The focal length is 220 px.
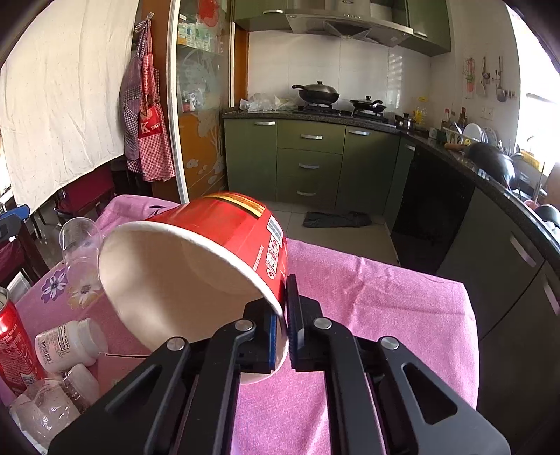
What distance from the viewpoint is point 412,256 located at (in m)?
1.018

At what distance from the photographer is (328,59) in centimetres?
137.8

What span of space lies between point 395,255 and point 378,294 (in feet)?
4.201

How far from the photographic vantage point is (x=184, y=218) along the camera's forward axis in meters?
0.081

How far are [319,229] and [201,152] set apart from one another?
947 mm

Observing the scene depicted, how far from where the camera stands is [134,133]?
0.841 meters

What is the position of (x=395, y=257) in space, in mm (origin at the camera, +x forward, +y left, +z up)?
(1237, -767, -175)

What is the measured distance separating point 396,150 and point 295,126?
71.4 centimetres

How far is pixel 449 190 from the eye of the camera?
0.691 metres

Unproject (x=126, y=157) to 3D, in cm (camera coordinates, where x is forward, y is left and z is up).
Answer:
(95.3, 86.0, 41.7)

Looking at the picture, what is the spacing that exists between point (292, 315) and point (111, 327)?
0.194 m

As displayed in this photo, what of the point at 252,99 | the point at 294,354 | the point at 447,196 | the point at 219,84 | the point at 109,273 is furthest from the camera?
the point at 252,99

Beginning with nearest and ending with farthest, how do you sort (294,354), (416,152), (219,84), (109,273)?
(294,354)
(109,273)
(416,152)
(219,84)

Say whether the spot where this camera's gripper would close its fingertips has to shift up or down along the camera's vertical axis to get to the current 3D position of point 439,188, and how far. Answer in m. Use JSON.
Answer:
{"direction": "up", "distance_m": 0.230}

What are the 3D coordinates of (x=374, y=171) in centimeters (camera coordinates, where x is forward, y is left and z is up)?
(135.7, -67.8, 41.3)

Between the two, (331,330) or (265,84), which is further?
(265,84)

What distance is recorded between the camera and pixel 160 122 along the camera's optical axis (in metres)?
0.870

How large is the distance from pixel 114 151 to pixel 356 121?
1.467 m

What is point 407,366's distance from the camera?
49mm

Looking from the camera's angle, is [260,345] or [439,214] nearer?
[260,345]

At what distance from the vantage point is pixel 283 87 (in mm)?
1581

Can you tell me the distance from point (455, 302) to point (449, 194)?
80.2cm

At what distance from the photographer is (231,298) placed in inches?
5.74

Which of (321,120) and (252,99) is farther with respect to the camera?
(252,99)

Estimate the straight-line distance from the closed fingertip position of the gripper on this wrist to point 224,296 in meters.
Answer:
0.043

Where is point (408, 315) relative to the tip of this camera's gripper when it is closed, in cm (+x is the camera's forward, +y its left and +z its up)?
(3.1, -12.0, -4.1)

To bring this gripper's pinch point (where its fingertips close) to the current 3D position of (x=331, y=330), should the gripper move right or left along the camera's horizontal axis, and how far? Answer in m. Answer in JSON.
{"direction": "right", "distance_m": 0.018}
